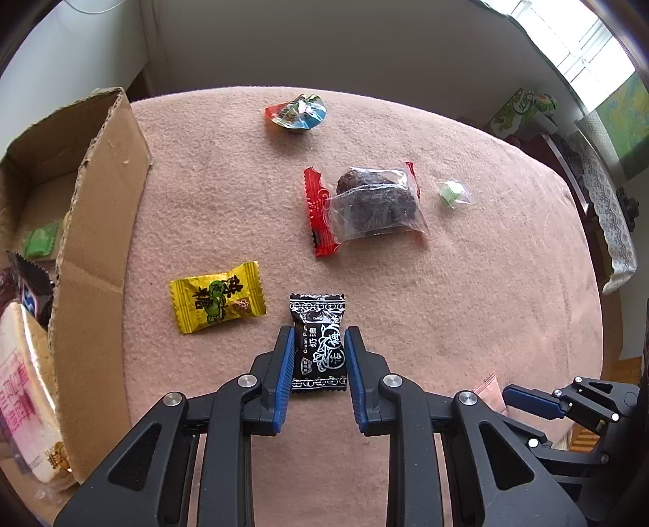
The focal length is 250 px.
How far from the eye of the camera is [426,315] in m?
0.145

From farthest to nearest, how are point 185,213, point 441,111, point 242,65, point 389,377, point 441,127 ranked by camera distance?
point 441,111 > point 242,65 > point 441,127 > point 185,213 > point 389,377

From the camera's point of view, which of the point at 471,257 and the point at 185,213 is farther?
the point at 471,257

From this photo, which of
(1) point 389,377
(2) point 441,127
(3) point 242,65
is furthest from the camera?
(3) point 242,65

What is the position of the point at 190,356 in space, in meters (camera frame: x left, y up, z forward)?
(0.066, -0.045, 0.111)

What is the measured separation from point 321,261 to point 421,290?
0.067 metres

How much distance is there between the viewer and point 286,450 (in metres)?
0.105

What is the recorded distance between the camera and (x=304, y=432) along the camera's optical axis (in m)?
0.110

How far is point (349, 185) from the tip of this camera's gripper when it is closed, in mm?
83

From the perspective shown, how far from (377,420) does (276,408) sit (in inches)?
1.25

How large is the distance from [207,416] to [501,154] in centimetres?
36.4

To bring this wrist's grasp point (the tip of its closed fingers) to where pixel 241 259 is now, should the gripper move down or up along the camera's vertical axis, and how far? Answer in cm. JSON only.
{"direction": "up", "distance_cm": 4.0}

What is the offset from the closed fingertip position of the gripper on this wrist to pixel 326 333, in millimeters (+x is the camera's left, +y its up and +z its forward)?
(-3, 4, -14)

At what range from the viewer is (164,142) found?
141mm

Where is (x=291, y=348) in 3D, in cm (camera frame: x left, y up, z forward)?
(1.3, -3.4, 10.4)

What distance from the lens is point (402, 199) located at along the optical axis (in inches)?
5.22

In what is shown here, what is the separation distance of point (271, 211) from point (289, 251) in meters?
0.027

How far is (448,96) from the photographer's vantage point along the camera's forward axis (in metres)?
0.575

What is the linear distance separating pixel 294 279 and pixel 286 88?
0.564 ft

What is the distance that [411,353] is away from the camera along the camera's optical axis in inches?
5.35

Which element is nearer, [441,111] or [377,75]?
[377,75]

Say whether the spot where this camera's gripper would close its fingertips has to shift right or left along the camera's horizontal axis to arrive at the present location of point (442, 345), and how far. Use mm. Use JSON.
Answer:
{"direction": "right", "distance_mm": 79}

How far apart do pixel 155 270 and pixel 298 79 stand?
25.58 inches

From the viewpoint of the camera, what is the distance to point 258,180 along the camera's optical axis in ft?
0.479

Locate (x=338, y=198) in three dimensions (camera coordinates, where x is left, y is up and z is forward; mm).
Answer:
(-10, 39, 131)

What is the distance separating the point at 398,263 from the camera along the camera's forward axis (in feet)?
0.493

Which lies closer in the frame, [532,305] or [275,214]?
[275,214]
